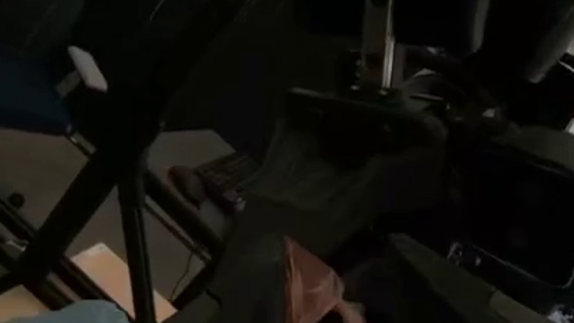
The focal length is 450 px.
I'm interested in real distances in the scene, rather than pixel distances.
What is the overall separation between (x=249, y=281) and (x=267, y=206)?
87 millimetres

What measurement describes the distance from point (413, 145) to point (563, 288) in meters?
0.069

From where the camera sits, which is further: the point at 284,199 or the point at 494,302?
the point at 284,199

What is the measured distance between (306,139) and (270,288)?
0.296 ft

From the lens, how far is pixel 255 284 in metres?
0.075

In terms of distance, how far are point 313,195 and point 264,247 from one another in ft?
0.219

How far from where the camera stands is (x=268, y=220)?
0.535 feet

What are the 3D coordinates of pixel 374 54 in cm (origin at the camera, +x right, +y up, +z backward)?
(3.0, 3.7, -15.9)

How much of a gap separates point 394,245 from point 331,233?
0.198ft

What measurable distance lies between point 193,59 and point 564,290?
17.25 inches

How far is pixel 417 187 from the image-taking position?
158 millimetres

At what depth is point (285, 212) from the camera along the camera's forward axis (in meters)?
0.160

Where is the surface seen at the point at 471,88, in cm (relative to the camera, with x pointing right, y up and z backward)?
(8.5, 3.3, -20.8)

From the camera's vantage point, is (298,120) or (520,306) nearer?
(520,306)

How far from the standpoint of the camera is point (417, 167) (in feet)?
0.509

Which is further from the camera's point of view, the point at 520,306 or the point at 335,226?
the point at 335,226

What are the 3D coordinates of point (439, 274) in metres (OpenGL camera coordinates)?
(0.027, -0.020, -0.078)

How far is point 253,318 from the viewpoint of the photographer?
6.6cm

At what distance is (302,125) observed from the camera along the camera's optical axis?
16.3 cm

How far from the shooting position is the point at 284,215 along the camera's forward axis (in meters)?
0.160

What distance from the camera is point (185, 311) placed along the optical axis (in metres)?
0.067
